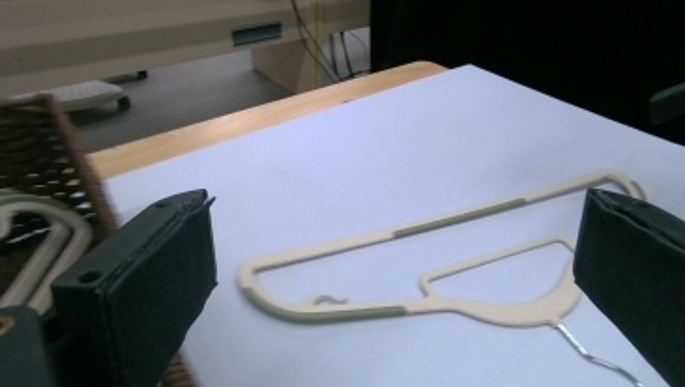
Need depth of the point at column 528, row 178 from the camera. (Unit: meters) approx. 0.439 m
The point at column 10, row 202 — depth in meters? approx. 0.294 m
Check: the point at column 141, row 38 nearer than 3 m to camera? yes
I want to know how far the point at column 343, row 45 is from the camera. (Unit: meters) approx. 1.907 m
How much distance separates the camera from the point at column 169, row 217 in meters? approx. 0.081 m
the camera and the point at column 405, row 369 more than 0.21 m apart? yes
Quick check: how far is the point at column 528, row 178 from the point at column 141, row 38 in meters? approx. 1.315 m
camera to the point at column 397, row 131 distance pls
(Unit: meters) approx. 0.510 m
